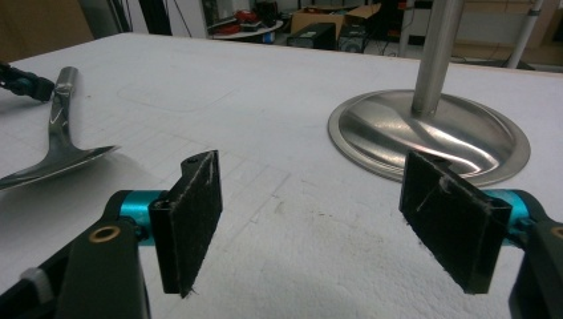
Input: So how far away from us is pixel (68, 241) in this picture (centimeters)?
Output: 16.9 centimeters
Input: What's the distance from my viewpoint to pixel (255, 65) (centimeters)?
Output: 39.5 centimeters
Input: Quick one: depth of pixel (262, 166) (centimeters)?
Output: 21.2 centimeters
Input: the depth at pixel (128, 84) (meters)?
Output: 0.374 meters
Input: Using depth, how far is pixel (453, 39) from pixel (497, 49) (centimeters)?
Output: 224.5 centimeters
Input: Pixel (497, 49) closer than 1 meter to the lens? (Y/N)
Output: N
